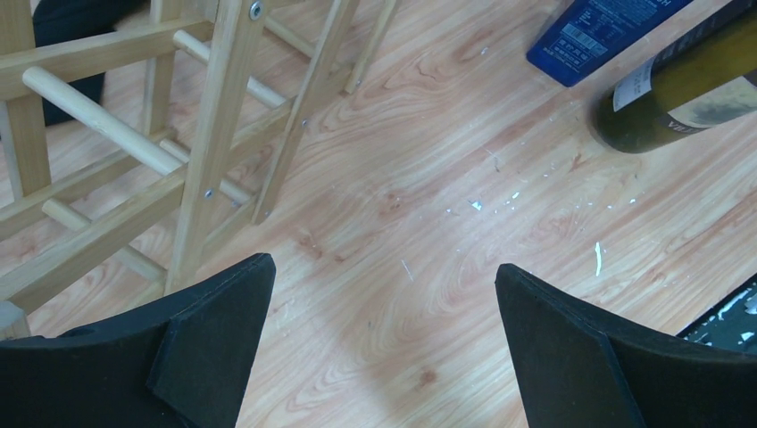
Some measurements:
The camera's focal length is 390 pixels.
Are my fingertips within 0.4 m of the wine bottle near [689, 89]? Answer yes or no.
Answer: Yes.
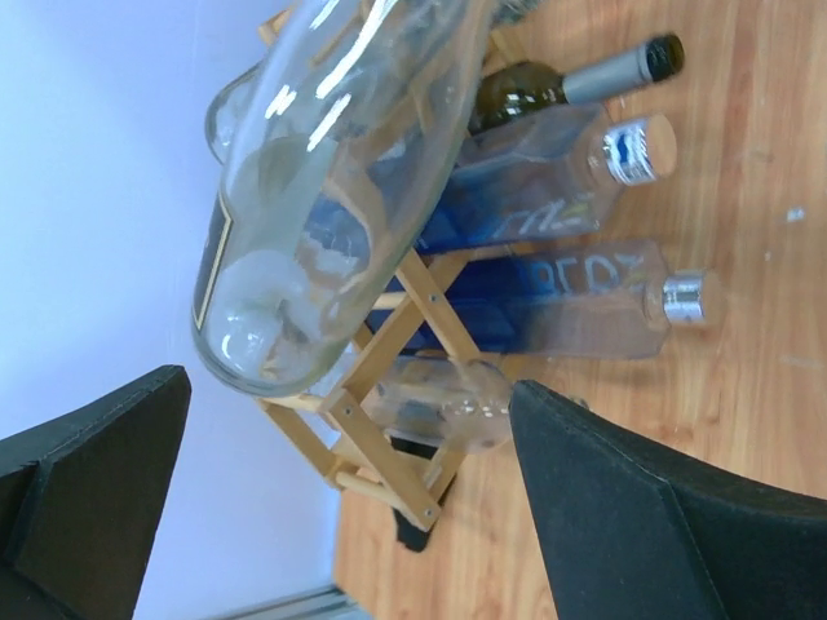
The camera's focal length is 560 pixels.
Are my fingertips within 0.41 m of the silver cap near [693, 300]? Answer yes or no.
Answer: Yes.
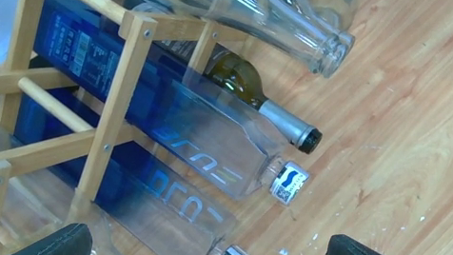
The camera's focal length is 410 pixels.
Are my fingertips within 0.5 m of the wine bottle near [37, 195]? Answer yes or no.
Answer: Yes.
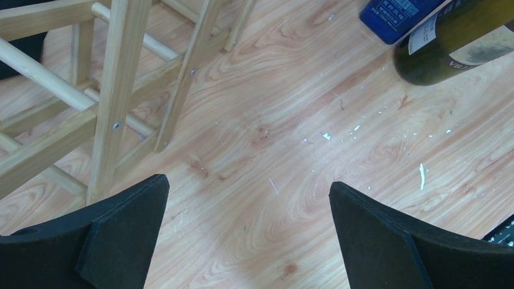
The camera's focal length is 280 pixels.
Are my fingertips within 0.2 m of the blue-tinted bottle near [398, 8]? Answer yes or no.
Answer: No.
